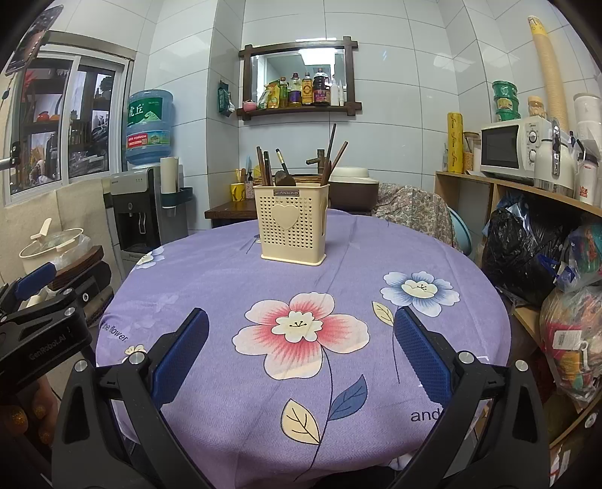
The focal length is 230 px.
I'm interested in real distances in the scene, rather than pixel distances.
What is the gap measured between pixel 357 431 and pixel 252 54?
1.763 m

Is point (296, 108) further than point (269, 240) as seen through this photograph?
Yes

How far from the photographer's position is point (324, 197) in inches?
16.69

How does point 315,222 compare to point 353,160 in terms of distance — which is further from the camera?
point 353,160

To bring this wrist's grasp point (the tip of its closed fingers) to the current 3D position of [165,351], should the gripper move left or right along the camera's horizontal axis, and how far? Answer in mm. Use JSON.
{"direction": "left", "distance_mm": 51}

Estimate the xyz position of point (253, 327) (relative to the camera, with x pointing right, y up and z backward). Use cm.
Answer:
(-6.2, -10.9, -28.1)

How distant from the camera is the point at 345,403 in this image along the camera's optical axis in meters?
0.170

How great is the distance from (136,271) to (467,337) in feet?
2.034

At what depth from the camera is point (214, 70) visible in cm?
93.7

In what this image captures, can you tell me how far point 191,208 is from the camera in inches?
45.10

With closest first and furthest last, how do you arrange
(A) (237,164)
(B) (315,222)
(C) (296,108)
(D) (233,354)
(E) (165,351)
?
(E) (165,351) < (D) (233,354) < (B) (315,222) < (C) (296,108) < (A) (237,164)

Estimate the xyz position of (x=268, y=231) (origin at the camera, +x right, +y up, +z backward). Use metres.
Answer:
(-0.066, 0.024, -0.467)

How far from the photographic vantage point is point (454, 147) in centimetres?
100.0

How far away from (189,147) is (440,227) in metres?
1.287

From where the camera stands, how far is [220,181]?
1210 mm

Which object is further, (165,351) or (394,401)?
(394,401)

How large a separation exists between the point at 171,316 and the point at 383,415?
29.9 cm

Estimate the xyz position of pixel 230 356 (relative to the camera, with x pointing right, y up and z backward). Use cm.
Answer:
(-7.9, -12.7, -22.8)

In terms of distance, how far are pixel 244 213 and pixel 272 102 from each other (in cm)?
72.0

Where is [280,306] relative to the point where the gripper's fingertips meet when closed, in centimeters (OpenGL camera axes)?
(-3.2, -5.6, -19.6)

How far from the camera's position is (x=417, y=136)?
47.33 inches

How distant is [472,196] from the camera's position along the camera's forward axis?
42.44 inches

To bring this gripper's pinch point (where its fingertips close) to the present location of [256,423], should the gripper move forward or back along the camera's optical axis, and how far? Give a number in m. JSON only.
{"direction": "forward", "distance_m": 0.021}

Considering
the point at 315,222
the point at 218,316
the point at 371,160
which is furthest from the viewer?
the point at 371,160

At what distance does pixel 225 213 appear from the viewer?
105.4 cm

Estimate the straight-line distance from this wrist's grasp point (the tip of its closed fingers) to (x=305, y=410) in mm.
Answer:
117

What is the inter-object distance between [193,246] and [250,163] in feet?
3.281
